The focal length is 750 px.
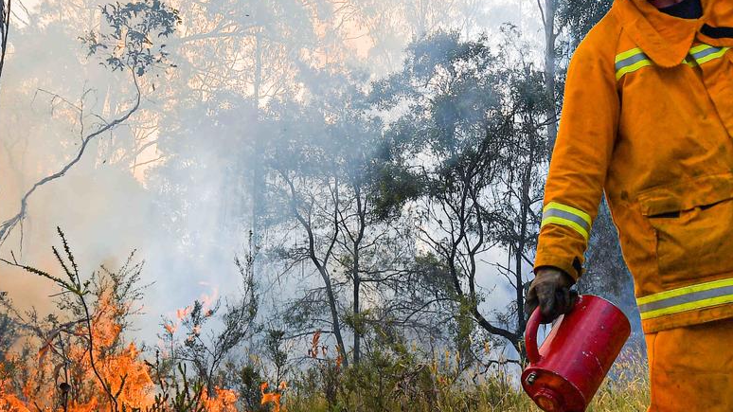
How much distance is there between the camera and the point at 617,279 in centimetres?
1350

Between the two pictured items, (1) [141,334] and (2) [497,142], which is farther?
(1) [141,334]

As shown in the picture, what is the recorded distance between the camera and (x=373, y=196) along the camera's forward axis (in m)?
12.0

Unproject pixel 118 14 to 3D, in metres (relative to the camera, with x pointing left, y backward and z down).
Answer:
(3.74, -11.16, -2.89)

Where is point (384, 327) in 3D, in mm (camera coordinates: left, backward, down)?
(-242, -9828, 1567)

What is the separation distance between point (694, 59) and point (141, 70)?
10.0m

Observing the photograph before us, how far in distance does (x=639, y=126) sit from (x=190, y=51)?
26711 millimetres

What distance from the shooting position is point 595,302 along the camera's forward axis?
2.17 meters

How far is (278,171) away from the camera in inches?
628

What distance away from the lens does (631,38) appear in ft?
7.13

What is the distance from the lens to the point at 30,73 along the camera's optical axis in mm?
29712

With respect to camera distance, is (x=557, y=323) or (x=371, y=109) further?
(x=371, y=109)

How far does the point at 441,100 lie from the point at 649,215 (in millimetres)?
10075

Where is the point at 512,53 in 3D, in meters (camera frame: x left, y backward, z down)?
(-2.76, -13.93, -2.88)

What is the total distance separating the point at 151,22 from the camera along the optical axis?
1124cm

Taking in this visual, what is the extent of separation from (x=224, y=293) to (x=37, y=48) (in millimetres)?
12405

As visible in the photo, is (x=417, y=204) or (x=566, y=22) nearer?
(x=417, y=204)

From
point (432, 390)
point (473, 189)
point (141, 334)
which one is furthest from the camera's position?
point (141, 334)

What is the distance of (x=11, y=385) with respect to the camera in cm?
742

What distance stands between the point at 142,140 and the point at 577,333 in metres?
28.7

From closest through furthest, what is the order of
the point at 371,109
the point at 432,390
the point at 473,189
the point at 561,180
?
1. the point at 561,180
2. the point at 432,390
3. the point at 473,189
4. the point at 371,109

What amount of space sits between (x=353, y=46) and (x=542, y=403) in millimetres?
29604

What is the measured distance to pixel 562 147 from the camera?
211 centimetres
